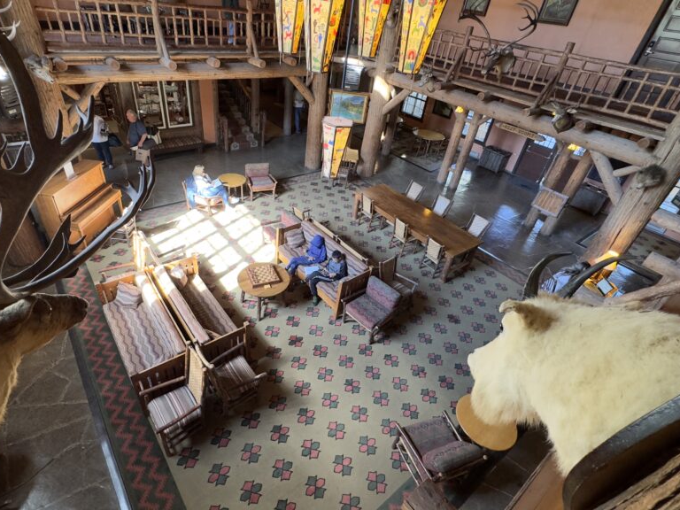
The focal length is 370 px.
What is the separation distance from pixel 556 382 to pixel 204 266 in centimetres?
700

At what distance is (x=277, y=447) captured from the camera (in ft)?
15.6

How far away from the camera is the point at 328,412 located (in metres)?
5.27

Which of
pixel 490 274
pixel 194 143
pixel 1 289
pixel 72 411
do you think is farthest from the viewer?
pixel 194 143

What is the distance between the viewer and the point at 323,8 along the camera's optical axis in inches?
159

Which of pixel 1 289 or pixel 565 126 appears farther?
pixel 565 126

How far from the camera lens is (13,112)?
29.0ft

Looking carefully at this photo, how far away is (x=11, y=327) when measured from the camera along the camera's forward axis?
63.7 inches

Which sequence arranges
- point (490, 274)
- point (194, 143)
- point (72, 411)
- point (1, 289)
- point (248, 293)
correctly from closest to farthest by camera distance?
point (1, 289)
point (72, 411)
point (248, 293)
point (490, 274)
point (194, 143)

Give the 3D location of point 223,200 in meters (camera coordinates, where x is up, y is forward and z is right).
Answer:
(1.35, 9.02, -2.93)

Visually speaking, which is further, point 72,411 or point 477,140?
point 477,140

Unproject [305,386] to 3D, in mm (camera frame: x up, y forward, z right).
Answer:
(-1980, 5541, -537)

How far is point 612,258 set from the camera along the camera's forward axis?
7.28 ft

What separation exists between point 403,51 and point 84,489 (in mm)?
6508

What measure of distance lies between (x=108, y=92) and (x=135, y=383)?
1144cm

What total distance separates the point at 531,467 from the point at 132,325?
5.62 metres

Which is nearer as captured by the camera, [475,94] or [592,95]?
[592,95]

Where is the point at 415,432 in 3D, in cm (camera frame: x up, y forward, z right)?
(-222, 470, 92)

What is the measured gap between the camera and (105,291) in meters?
5.45

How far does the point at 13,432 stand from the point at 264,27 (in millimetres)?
9319

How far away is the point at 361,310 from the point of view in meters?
6.35

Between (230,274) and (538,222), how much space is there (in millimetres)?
8320

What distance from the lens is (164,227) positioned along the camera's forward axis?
8086 mm
